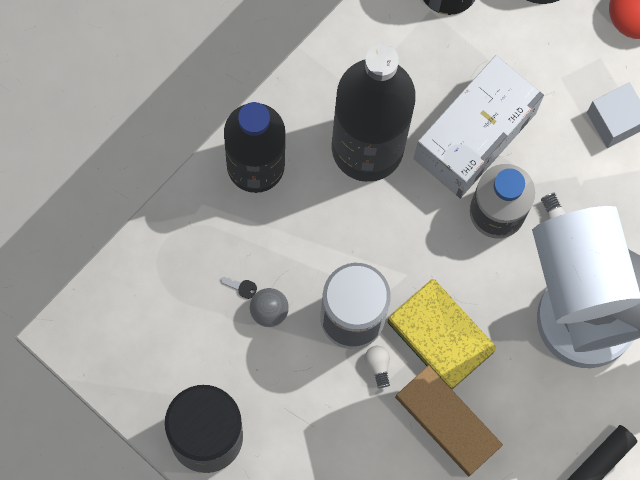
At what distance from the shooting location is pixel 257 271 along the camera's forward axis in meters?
2.186

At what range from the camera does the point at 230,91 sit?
2883 millimetres

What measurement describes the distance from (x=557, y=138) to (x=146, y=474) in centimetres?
83.1

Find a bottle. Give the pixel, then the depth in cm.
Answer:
(502, 201), 210.2 cm

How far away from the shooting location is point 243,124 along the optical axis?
203.4cm

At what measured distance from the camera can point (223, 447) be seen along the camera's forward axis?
6.677ft

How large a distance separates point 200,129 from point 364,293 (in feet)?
2.825

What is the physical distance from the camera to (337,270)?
206.5 cm

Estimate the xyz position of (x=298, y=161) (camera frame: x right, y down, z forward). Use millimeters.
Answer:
(-22, -82, 2212)

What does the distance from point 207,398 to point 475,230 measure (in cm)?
35.1

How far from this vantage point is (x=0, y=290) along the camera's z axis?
110.89 inches

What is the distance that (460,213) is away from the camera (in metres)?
2.204

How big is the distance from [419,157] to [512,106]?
0.366 feet

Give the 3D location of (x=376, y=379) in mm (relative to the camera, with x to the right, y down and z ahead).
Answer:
(57, 141, 2150)

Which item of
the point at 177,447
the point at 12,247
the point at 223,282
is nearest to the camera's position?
the point at 177,447

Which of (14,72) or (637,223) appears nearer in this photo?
(637,223)

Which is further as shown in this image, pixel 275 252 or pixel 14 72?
pixel 14 72

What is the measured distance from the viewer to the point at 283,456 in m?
2.145
